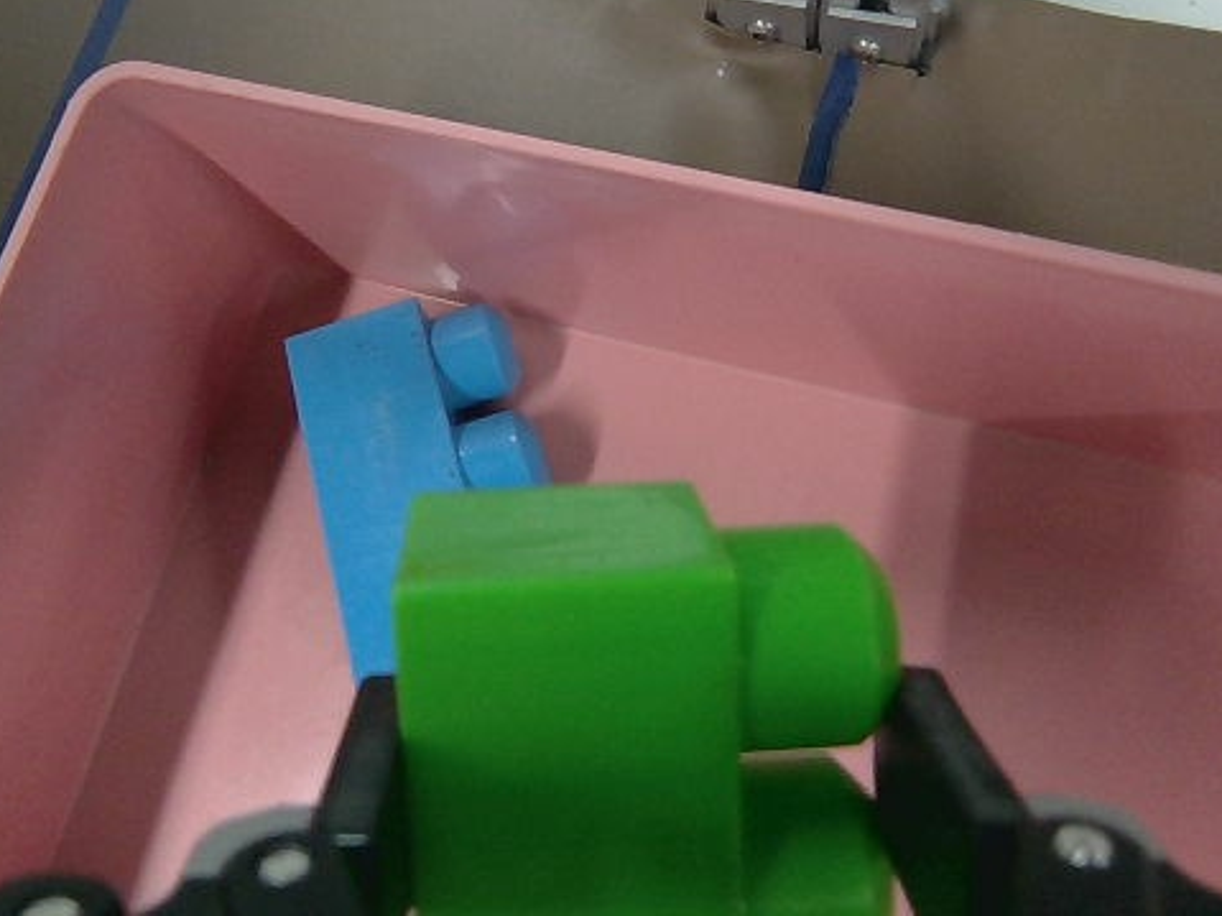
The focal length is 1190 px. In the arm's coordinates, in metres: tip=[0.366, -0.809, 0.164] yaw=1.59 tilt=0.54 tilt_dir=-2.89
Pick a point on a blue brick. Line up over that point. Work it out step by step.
Blue brick: pixel (386, 378)
Where the gripper would land: (646, 730)
Error right in the picture ~ -0.073 m
Error up in the picture ~ 0.097 m
Picture right, in the arm's axes = (cos(yaw), sin(yaw)) = (cos(1.59), sin(1.59)) = (-0.019, 1.000)
Picture up, in the arm's axes = (-sin(yaw), cos(yaw)) = (-1.000, -0.019)
Move = error right * picture right + error up * picture up = -0.073 * (-0.019, 1.000) + 0.097 * (-1.000, -0.019) = (-0.096, -0.075) m
Target = tip + move = (0.366, -0.809) + (-0.096, -0.075) = (0.270, -0.884) m
Distance to move = sqrt((-0.096)**2 + (-0.075)**2) = 0.122 m
Lined up to begin with (within 0.02 m)? 0.122 >= 0.02, so no
